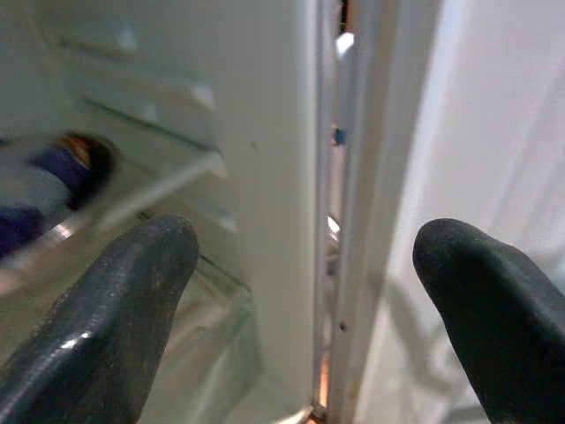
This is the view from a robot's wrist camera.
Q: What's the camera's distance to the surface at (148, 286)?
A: 7.0 cm.
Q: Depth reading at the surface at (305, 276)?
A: 36.3 cm.
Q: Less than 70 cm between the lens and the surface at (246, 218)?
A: Yes.
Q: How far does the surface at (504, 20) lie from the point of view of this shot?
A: 14.1 cm.
